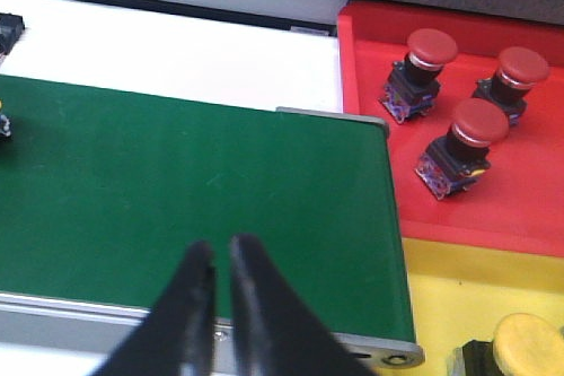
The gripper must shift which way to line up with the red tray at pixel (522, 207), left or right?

right

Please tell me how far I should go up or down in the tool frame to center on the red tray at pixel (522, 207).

down: 13.4 cm

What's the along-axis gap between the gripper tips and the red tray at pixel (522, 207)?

28.2 cm

